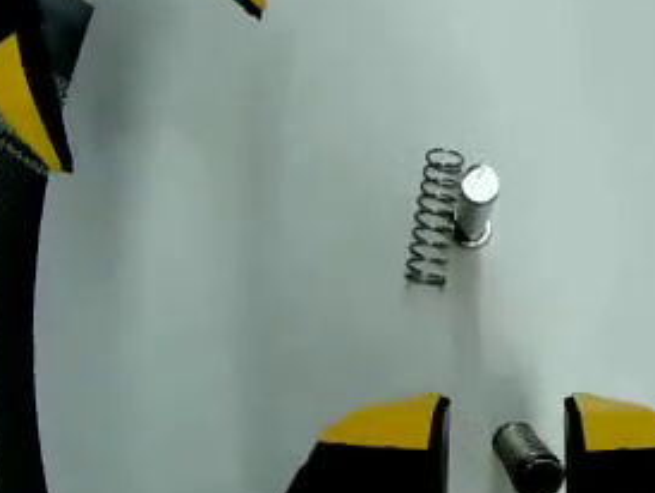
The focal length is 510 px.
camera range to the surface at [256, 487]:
19 cm
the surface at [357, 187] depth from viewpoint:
21 cm
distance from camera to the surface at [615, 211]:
18 cm
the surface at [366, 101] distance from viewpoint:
22 cm
